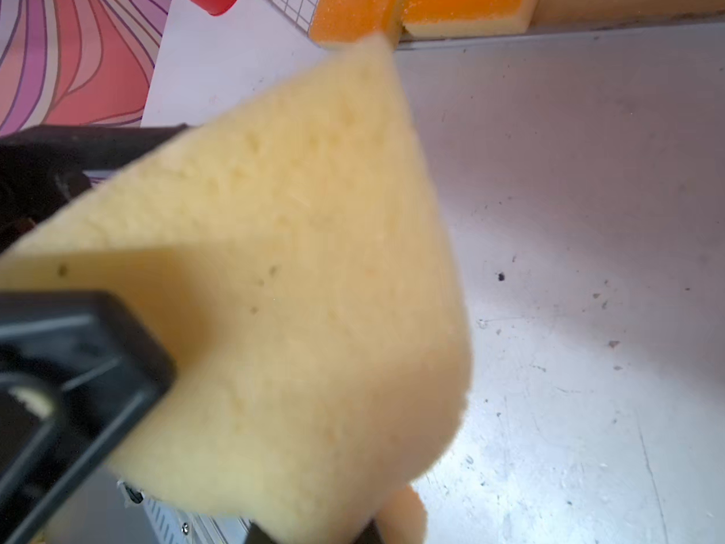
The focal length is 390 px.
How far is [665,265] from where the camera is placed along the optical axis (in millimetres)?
182

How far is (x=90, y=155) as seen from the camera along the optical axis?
0.327ft

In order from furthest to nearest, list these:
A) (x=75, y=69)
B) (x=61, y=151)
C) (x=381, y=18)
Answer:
(x=75, y=69), (x=381, y=18), (x=61, y=151)

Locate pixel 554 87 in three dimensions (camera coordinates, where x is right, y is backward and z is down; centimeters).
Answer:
(9.6, -21.4, -8.9)

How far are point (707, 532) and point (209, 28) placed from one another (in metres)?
0.55

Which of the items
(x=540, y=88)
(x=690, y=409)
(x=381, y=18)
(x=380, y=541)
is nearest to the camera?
(x=380, y=541)

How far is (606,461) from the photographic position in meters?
0.19

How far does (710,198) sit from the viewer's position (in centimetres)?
17.6

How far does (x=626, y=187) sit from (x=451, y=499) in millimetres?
169

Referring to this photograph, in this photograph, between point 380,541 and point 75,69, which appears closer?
point 380,541

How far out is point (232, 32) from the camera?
40.1 centimetres

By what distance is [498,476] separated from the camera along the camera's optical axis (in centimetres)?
20.9

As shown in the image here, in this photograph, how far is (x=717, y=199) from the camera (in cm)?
17.5

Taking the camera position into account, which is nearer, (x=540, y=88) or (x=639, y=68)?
(x=639, y=68)

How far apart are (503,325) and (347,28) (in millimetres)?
204

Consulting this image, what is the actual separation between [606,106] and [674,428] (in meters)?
0.13

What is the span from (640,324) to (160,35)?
0.68 m

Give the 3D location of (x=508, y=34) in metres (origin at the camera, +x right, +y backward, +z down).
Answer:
(0.077, -0.221, -0.121)

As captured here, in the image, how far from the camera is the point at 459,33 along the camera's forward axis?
23.3cm

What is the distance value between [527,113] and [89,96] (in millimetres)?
600

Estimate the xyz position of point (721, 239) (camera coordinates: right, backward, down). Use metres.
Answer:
(0.137, -0.173, -0.012)

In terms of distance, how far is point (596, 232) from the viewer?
19.6 centimetres

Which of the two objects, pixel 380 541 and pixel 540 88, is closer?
pixel 380 541
